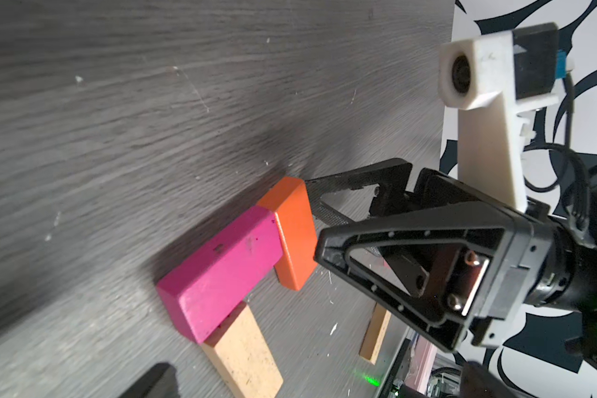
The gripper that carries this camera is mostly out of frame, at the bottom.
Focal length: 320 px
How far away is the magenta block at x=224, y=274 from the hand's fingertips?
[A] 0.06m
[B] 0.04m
[A]
